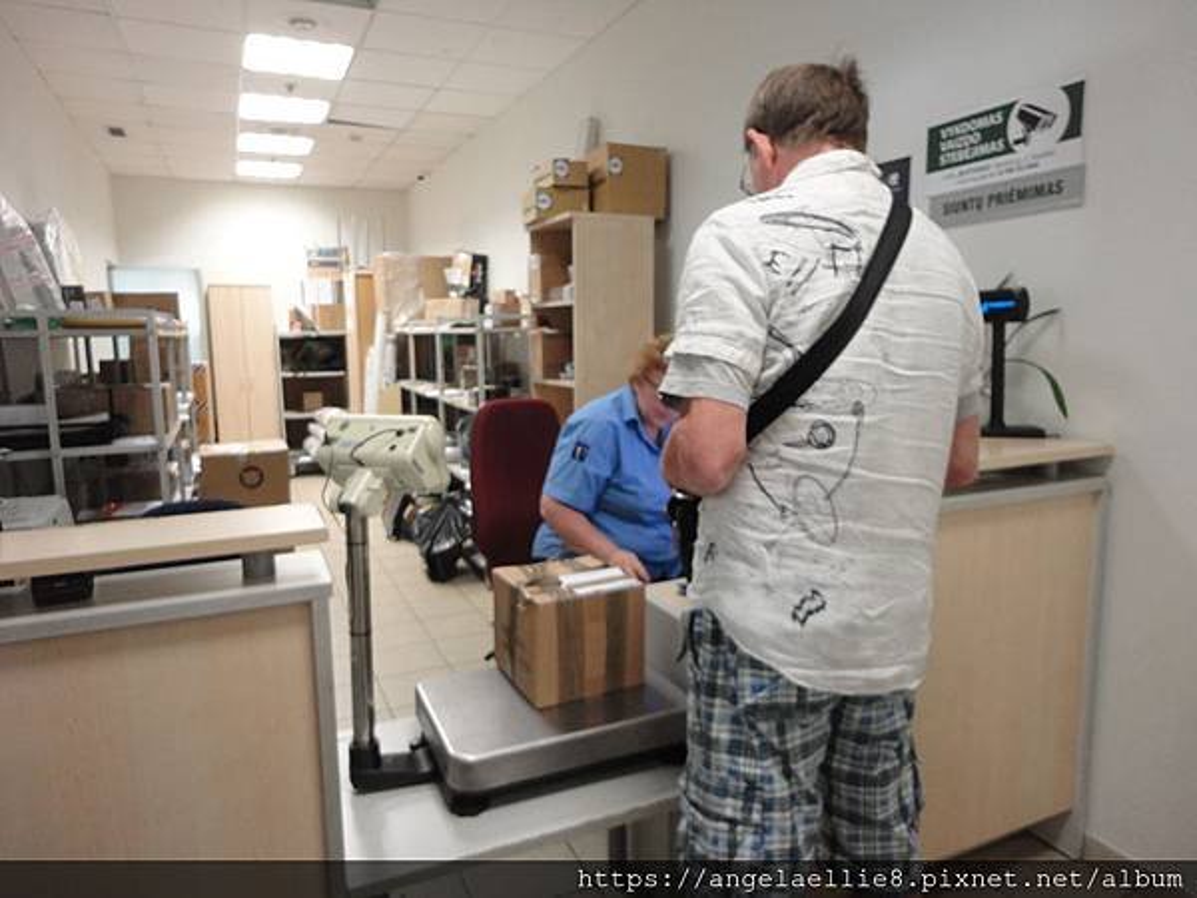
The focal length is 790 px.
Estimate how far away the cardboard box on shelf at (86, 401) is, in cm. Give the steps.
Opposite edges: (56, 401), (109, 401)
Physical size ≈ 22.9 cm
Apparent size = 109 - 56 = 53 px
Distance from the camera = focal length · physical size / apparent size = 790 · 22.9 / 53 = 341.3 cm
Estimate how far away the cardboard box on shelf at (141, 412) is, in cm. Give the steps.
Opposite edges: (111, 408), (176, 408)
Physical size ≈ 30.2 cm
Apparent size = 176 - 111 = 65 px
Distance from the camera = focal length · physical size / apparent size = 790 · 30.2 / 65 = 367.0 cm
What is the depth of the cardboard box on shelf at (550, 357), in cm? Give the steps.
Opposite edges: (545, 327), (545, 379)
Physical size ≈ 28.2 cm
Apparent size = 379 - 327 = 52 px
Distance from the camera = focal length · physical size / apparent size = 790 · 28.2 / 52 = 428.4 cm
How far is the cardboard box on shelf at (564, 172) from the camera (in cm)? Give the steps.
Opposite edges: (534, 173), (589, 172)
Physical size ≈ 26.5 cm
Apparent size = √((589 - 534)² + (173 - 172)²) = 55 px
Distance from the camera = focal length · physical size / apparent size = 790 · 26.5 / 55 = 380.6 cm
